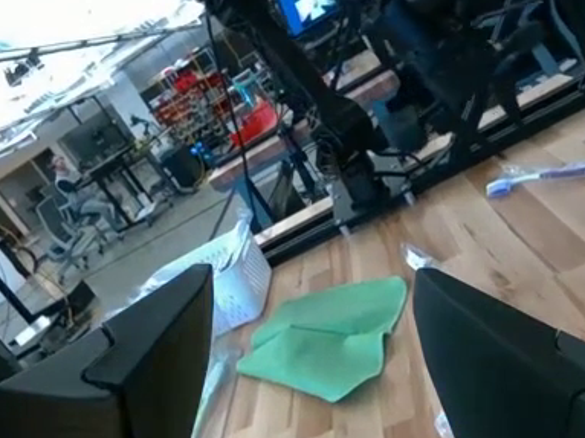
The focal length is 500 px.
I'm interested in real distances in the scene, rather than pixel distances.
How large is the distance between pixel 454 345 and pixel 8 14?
5181 mm

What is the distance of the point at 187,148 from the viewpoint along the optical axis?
555.1cm

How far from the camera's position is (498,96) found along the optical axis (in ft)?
1.673

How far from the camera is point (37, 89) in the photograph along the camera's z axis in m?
4.963

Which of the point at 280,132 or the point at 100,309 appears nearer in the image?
the point at 280,132

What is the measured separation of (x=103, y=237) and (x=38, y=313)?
145.6cm

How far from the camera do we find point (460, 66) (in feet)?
1.566

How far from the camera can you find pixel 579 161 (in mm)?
573

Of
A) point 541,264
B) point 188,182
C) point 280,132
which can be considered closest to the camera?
point 541,264

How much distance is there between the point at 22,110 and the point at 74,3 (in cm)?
121.5

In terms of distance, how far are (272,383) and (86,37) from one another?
5356 mm

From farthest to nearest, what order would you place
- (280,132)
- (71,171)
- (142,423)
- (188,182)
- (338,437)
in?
1. (188,182)
2. (71,171)
3. (280,132)
4. (338,437)
5. (142,423)

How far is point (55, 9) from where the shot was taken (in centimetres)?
456.8

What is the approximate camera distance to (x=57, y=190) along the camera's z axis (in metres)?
5.076

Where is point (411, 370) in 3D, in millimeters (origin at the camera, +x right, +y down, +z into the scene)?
(104, 133, 439)

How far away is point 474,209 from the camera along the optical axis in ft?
2.006

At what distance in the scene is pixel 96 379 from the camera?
0.060m

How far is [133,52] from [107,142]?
3.315ft

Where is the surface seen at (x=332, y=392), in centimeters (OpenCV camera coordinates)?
(3.6, 15.8, 45.3)

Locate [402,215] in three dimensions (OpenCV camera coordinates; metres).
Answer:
(0.154, -0.004, 0.702)

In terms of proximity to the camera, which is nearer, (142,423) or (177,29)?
(142,423)

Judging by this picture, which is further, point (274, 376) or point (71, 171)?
point (71, 171)

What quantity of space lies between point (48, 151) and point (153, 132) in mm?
1107
